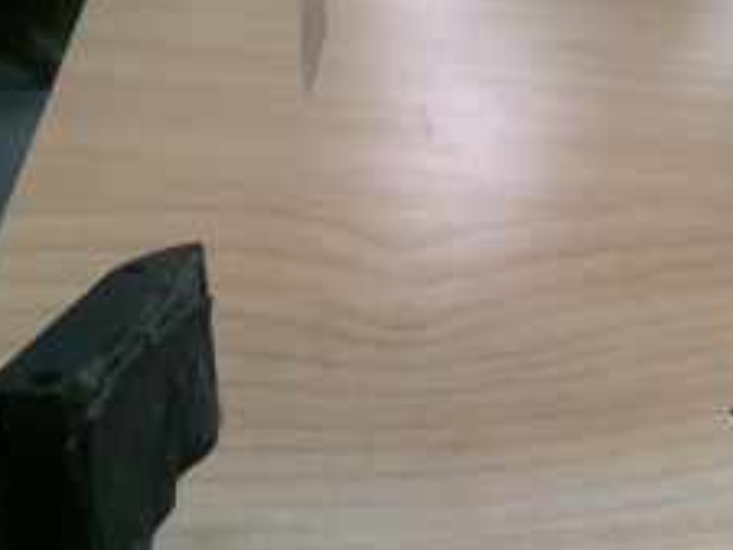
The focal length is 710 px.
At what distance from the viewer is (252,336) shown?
0.15 meters

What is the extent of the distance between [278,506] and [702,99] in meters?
0.20

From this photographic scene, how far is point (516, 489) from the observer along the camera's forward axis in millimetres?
130

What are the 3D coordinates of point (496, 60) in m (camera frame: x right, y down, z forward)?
(0.045, -0.074, 0.240)

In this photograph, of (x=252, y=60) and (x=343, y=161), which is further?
(x=252, y=60)

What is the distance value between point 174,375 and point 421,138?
0.13 meters

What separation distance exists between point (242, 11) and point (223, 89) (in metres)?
0.05

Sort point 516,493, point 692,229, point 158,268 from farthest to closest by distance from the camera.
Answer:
point 692,229, point 516,493, point 158,268

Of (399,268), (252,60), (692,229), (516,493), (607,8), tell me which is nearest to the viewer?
(516,493)

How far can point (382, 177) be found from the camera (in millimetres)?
188

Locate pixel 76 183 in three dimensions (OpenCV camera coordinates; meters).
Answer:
(-0.069, -0.022, 0.173)

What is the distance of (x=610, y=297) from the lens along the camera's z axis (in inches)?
6.58

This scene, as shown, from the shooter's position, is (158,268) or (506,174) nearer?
(158,268)

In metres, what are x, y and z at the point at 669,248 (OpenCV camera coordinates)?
(0.080, -0.007, 0.182)

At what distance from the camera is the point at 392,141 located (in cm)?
20.0

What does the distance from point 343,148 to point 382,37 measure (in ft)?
0.22

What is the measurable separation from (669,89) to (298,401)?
180mm

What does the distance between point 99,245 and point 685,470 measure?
13.2cm

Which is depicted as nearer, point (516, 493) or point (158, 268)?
point (158, 268)

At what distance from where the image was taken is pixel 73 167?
0.18 meters

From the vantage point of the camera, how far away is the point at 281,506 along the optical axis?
4.87 inches

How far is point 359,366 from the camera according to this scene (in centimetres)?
14.5

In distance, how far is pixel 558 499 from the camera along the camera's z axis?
129mm
